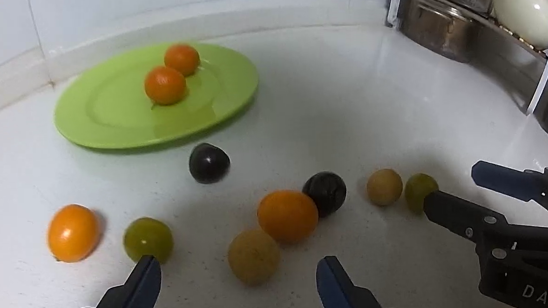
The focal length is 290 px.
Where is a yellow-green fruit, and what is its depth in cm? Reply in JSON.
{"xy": [253, 251], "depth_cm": 14.2}
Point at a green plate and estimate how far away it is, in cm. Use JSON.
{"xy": [105, 109], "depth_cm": 26.7}
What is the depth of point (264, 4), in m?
0.418
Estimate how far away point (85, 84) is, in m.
0.288
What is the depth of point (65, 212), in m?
0.149
